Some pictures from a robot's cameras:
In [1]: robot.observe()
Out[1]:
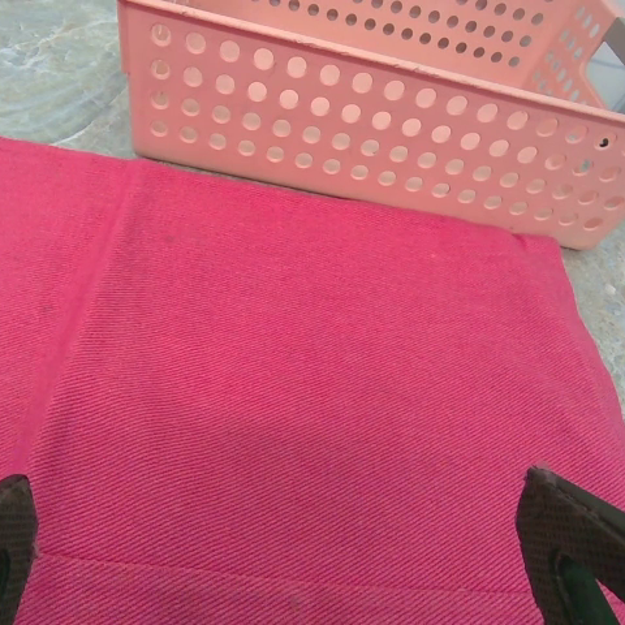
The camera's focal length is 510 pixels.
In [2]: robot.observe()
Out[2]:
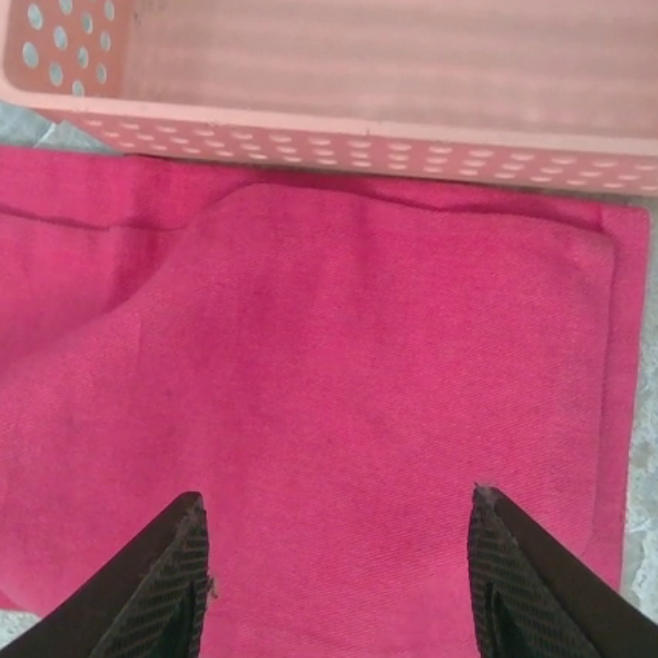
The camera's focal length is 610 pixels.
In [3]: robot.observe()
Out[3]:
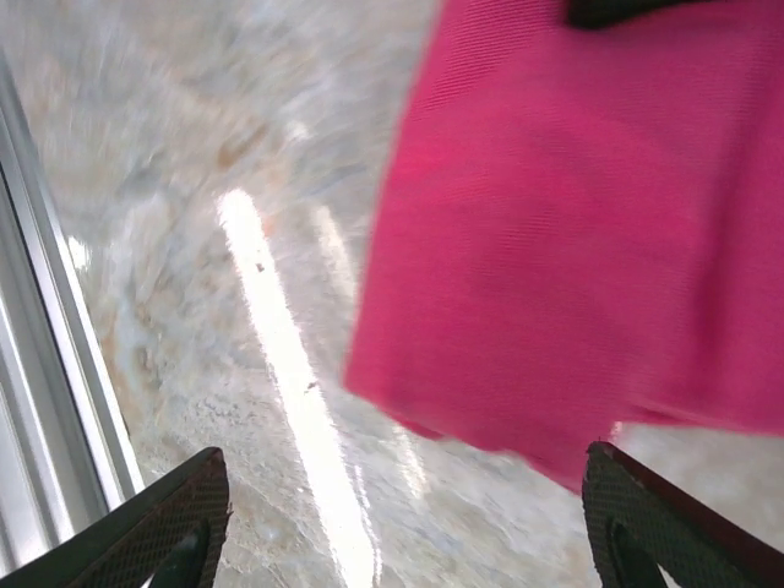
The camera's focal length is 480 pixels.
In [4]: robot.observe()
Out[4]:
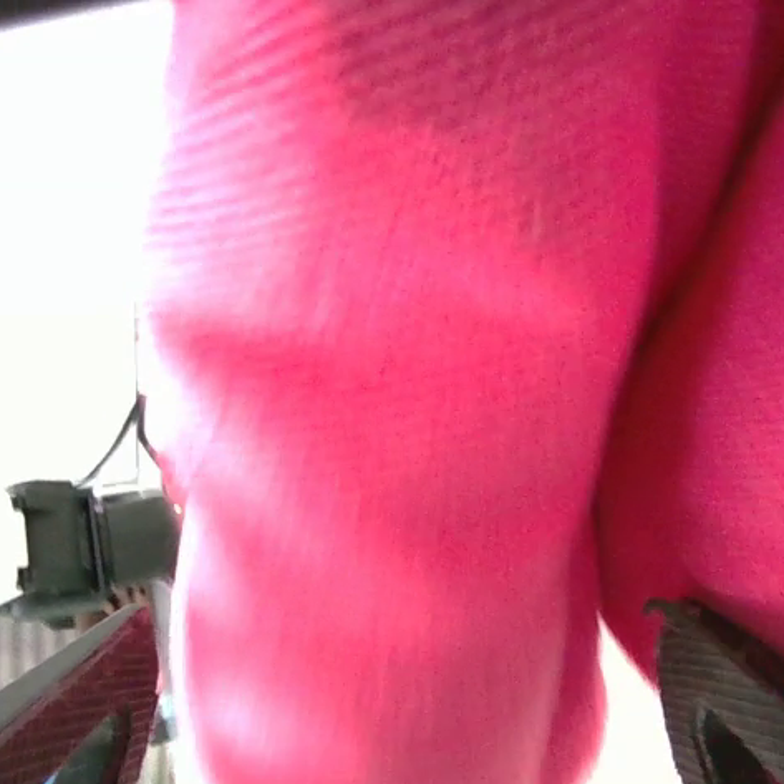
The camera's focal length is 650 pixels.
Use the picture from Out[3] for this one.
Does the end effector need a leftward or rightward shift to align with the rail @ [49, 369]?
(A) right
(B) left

B

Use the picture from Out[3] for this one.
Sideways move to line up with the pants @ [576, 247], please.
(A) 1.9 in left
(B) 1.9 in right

B

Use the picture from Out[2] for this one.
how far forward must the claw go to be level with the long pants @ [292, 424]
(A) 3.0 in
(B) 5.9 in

B

